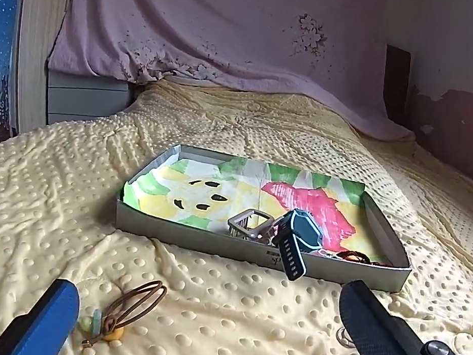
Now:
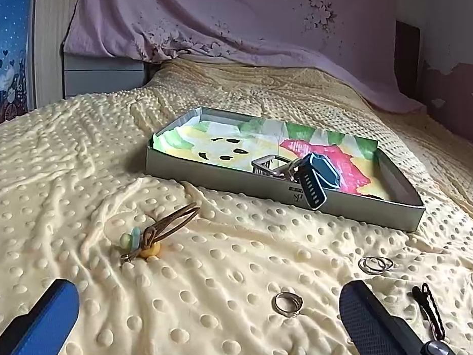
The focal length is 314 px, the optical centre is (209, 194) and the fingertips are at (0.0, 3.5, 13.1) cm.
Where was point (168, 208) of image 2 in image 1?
[135, 276]
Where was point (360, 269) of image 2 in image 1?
[338, 342]
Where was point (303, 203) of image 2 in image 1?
[281, 268]
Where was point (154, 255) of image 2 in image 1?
[117, 339]
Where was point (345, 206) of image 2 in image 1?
[326, 270]
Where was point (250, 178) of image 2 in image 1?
[226, 241]
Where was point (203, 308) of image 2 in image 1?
out of view
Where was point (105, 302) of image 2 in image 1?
out of view
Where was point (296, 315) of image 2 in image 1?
out of view
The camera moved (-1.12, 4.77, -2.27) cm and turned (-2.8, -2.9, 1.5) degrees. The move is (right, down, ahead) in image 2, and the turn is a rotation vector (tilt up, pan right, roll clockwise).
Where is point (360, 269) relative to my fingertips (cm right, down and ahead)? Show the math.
Same point in image 1: (338, 342)
Lens distortion: too large to triangulate
Depth by eye ≈ 26.5 cm
Right of the camera ≈ 14.3 cm
Down from the camera ≈ 7.1 cm
Offset = (right, down, depth) - fingertips = (14.3, 7.1, 26.5) - (0.0, 3.5, 13.1) = (14.3, 3.6, 13.4) cm
Would closing now pinch that exact spot? no
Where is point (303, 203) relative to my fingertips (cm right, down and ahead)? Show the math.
Same point in image 1: (281, 268)
Lens distortion: small
With the camera's turn undone = (281, 268) rotated by (2.8, 2.9, -1.5) degrees = (299, 251)
Disparity in y = 251 - 203 = 48 px
Pixels from centre = 251 - 194 = 57 px
Depth = (focal length · move down - pixels from centre · move ahead) / disparity = (314 · 4.77 - 57 · (-2.27)) / 48 = (1497.78 - (-129.39)) / 48 = 1627.17 / 48 = 33.9 cm
Right of the camera ≈ 10.6 cm
Down from the camera ≈ 1.0 cm
Offset = (right, down, depth) - fingertips = (10.6, 1.0, 33.9) - (0.0, 3.5, 13.1) = (10.6, -2.5, 20.8) cm
Would closing now pinch that exact spot? no
